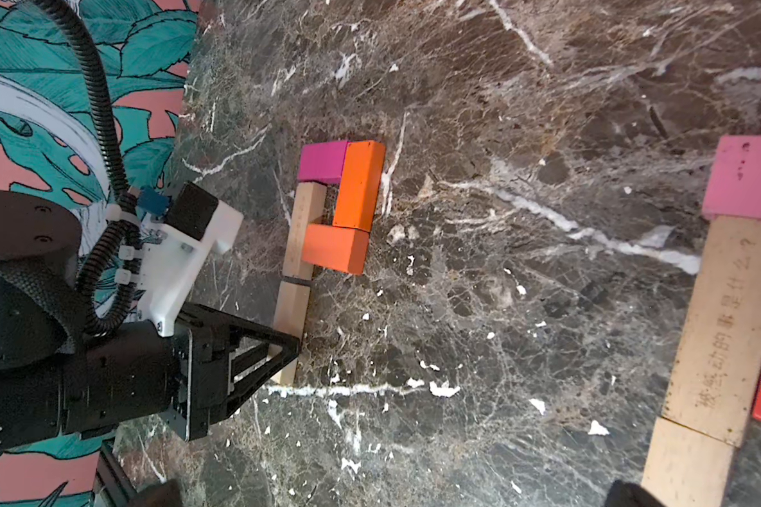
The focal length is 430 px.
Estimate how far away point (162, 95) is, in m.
0.682
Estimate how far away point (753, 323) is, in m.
0.152
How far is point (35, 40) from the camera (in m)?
0.572
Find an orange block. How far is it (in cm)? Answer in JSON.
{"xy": [365, 154], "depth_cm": 31.2}
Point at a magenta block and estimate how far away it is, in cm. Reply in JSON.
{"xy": [323, 157], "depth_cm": 34.8}
